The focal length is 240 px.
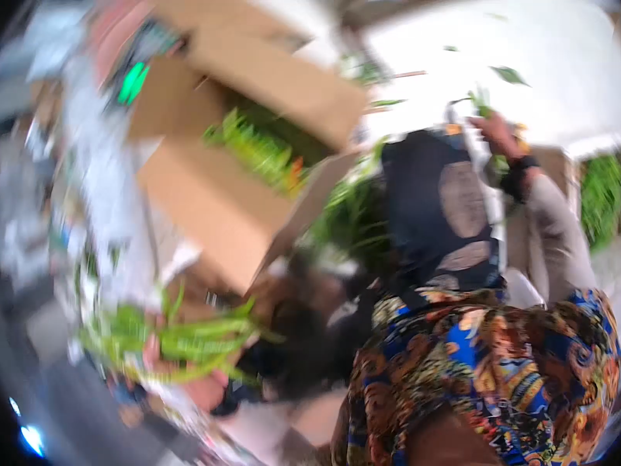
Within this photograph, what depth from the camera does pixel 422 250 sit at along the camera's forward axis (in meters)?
0.225

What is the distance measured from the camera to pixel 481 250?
0.213 m

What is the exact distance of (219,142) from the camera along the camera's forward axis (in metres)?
0.506

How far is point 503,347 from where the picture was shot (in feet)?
0.505

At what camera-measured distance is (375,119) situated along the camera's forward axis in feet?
1.674

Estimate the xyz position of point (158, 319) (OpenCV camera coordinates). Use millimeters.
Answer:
(-215, 125, 270)

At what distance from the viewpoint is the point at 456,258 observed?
218 mm

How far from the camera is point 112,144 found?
68.0cm

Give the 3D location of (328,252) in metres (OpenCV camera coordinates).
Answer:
(0.054, 0.059, 0.708)

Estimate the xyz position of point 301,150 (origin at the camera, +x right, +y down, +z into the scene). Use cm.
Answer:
(-1.8, -16.1, 45.0)

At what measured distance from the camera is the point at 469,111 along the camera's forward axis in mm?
446

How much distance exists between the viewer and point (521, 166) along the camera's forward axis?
0.273m
